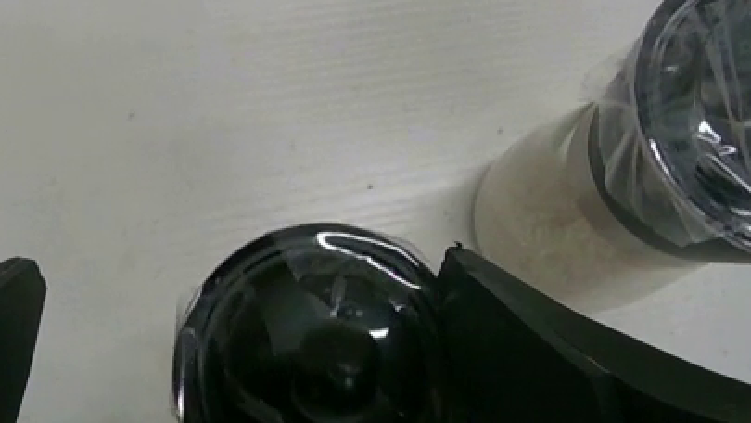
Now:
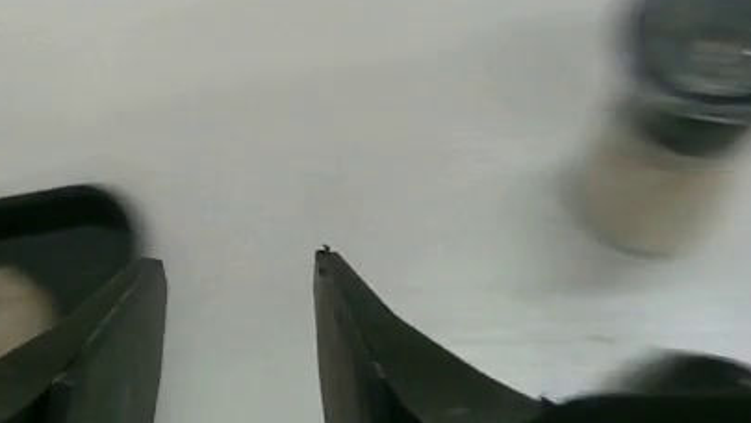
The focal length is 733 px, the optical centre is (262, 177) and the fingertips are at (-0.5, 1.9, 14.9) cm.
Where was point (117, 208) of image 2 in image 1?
out of view
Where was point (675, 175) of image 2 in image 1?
[626, 246]
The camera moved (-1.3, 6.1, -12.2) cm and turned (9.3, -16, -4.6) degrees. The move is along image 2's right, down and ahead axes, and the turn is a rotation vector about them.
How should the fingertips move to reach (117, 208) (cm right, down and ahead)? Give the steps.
In image 1: out of view, so can't triangulate
Estimated depth ≈ 38.6 cm
Right of the camera = (x - centre x) · depth / focal length = (117 - 262) · 38.6 / 733 = -7.6 cm
Down from the camera = (y - centre y) · depth / focal length = (208 - 177) · 38.6 / 733 = 1.6 cm
Offset = (right, down, depth) - fingertips = (-7.6, 1.6, 38.6) - (-0.5, 1.9, 14.9) = (-7.1, -0.3, 23.7) cm
Between the fingers? no
